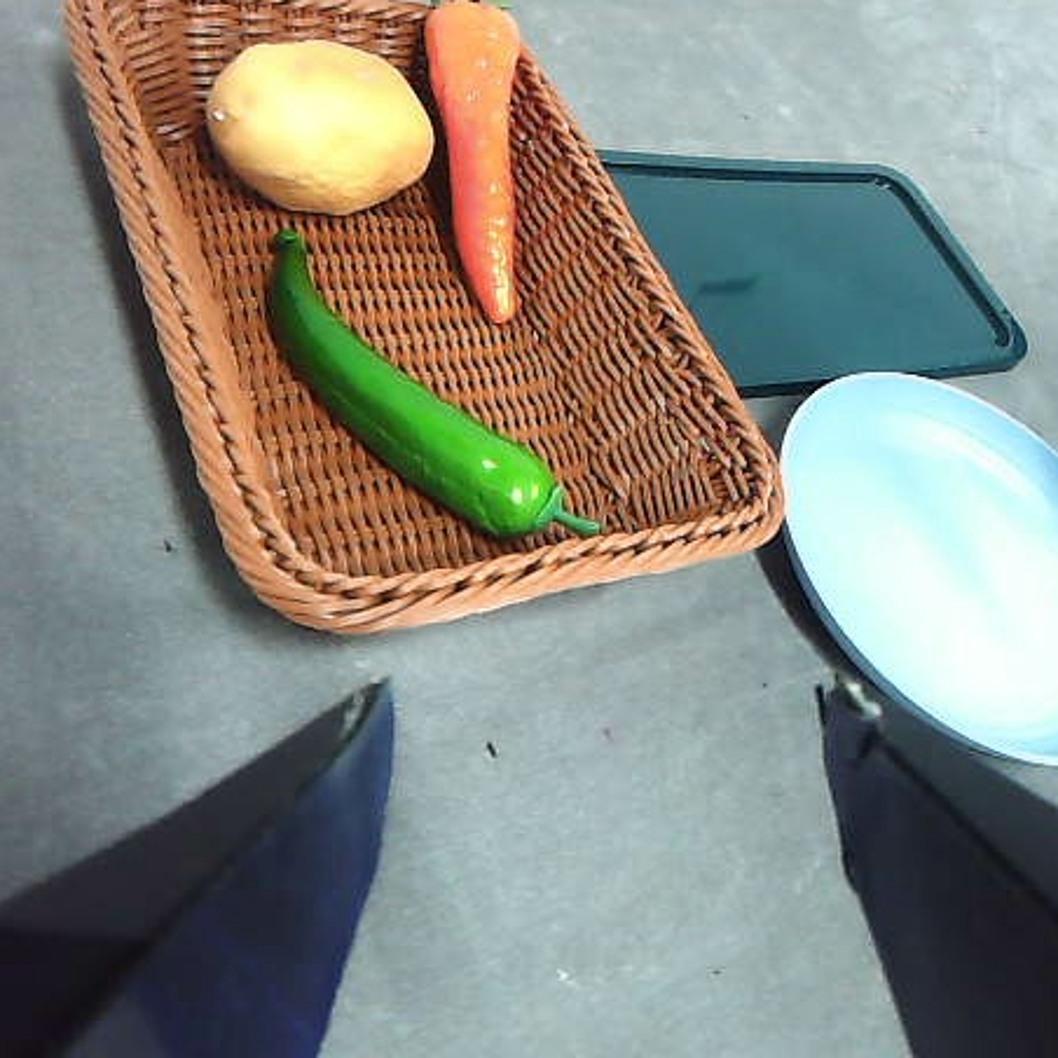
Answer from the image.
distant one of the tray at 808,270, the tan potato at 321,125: the tray
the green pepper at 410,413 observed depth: 36 cm
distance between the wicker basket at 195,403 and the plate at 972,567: 34 cm
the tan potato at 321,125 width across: 8 cm
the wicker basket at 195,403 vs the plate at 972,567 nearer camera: the wicker basket
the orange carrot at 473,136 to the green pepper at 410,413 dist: 14 cm
